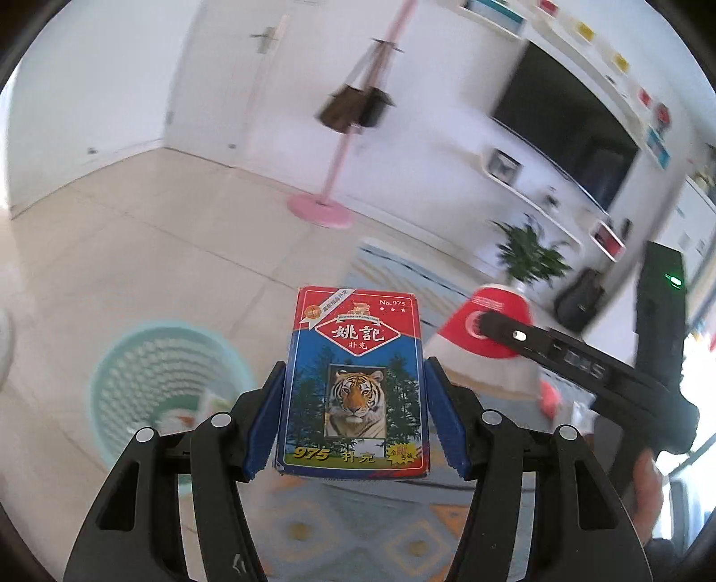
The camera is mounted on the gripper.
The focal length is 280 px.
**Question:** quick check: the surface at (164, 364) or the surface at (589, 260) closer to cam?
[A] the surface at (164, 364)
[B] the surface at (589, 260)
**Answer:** A

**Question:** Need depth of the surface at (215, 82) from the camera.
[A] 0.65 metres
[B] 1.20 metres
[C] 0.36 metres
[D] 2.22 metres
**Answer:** B

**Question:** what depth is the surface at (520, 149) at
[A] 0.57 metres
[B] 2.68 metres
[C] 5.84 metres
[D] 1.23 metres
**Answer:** D

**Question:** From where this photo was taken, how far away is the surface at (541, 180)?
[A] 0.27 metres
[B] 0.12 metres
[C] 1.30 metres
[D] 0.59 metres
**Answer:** C

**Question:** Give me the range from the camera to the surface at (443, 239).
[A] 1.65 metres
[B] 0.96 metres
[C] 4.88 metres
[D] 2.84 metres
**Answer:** A

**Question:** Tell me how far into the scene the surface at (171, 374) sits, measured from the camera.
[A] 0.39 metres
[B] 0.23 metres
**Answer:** A

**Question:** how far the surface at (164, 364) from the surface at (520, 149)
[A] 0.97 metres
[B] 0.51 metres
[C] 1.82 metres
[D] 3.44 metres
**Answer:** C

